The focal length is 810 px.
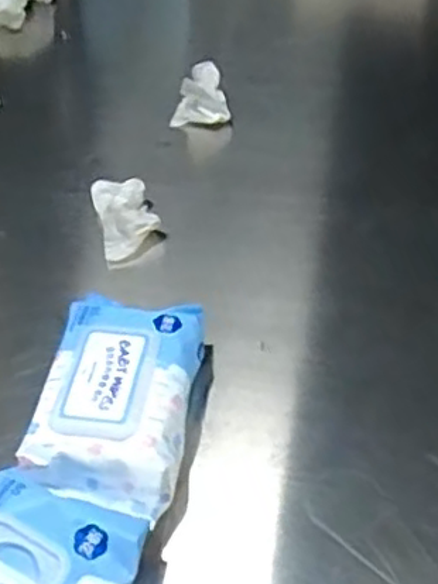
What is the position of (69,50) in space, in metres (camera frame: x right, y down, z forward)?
(-0.196, -0.320, 1.113)

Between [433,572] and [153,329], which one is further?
[153,329]

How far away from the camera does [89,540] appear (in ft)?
1.621

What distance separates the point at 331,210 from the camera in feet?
2.599

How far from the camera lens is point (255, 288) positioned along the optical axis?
0.732m

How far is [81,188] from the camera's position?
848mm

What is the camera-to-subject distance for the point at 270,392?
0.653 m

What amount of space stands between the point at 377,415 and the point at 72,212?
39.2 cm

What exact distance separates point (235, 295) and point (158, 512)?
0.778ft

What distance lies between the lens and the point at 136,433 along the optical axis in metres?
0.551

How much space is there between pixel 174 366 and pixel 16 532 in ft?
0.547

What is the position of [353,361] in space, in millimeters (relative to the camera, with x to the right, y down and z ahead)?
(112, 58, 656)

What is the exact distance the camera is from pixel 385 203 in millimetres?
787

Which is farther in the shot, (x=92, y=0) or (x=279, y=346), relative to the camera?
(x=92, y=0)

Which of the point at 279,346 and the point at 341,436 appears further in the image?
the point at 279,346

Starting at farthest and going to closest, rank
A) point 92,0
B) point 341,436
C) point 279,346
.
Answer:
point 92,0, point 279,346, point 341,436

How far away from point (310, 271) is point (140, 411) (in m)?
0.246

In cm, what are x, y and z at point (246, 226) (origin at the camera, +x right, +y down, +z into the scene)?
(2.9, -6.4, 80.8)

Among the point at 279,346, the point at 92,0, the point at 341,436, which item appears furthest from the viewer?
the point at 92,0

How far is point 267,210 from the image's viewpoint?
2.697 feet

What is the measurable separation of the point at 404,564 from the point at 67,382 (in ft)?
0.873

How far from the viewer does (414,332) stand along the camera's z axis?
0.662 metres

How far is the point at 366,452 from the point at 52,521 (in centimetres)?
23.2
